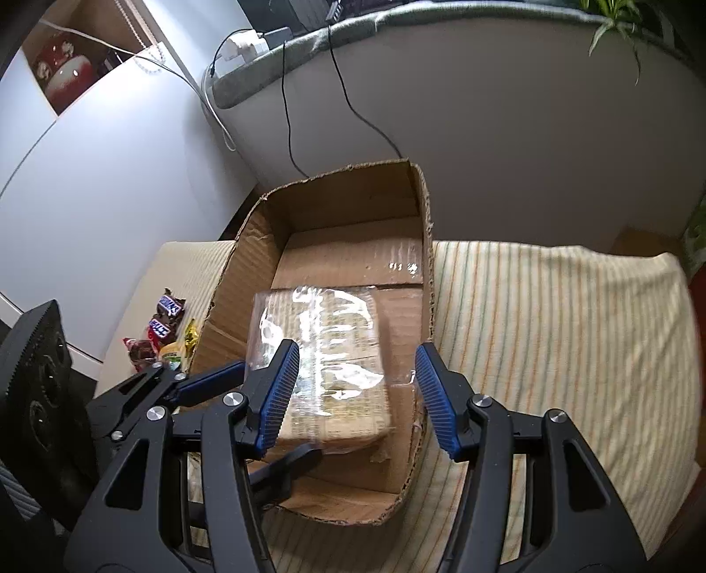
### Can you see the pack?
yes

### Seen from the camera, which is farther off, the spot at pixel 476,206 or the spot at pixel 161,413?
spot at pixel 476,206

